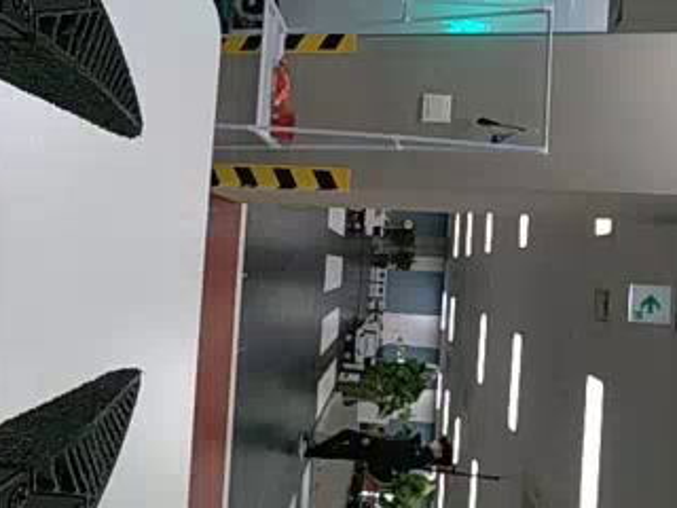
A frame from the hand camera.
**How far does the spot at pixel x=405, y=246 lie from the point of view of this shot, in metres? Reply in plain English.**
In camera coordinates, the spot at pixel x=405, y=246 has a depth of 12.599 metres.

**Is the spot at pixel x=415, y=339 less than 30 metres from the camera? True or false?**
true

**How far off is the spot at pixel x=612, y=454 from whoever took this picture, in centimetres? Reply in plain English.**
The spot at pixel x=612, y=454 appears at a camera distance of 342.7 centimetres.

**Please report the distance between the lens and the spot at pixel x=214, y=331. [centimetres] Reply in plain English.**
From the viewpoint of this photo, the spot at pixel x=214, y=331 is 269.2 centimetres away.

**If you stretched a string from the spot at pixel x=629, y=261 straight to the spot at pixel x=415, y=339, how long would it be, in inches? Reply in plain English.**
As the crow flies, the spot at pixel x=629, y=261 to the spot at pixel x=415, y=339 is 378.5 inches.

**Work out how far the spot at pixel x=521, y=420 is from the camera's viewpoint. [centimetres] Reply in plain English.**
From the viewpoint of this photo, the spot at pixel x=521, y=420 is 586.2 centimetres away.

